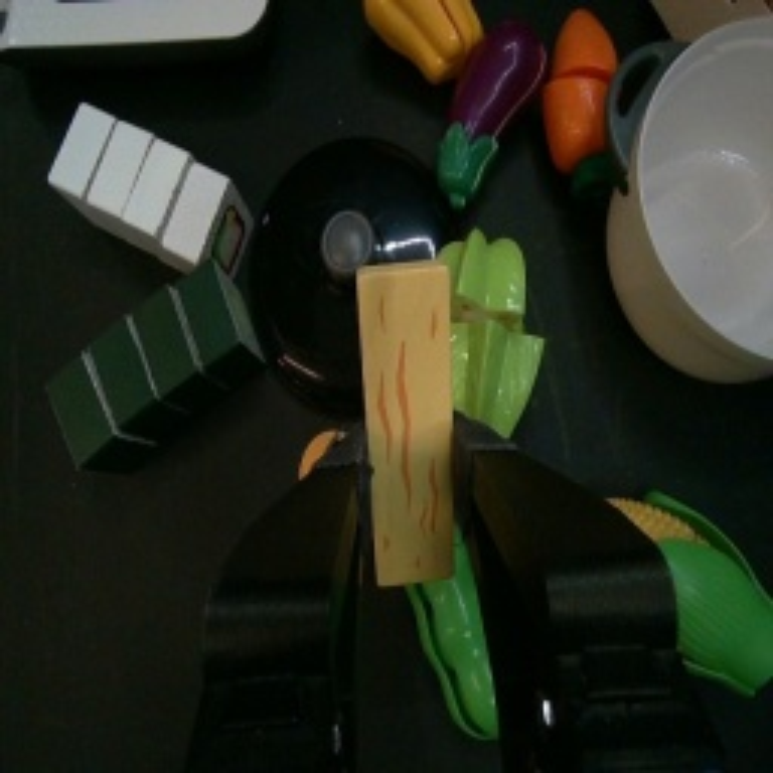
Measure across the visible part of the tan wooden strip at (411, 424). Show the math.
Actual span ≈ 2.2 cm
Opposite edges: (366, 424), (451, 424)
Apparent span = 451 - 366 = 85 px
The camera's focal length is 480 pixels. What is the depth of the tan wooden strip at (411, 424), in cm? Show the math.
Depth = focal length × actual span / apparent span = 480 × 2.2 / 85 = 12.4 cm
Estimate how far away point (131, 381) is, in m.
0.217
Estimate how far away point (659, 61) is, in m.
0.206
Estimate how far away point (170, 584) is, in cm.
23.2
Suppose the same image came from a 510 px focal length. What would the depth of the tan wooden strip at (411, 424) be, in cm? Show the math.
Depth = focal length × actual span / apparent span = 510 × 2.2 / 85 = 13.2 cm
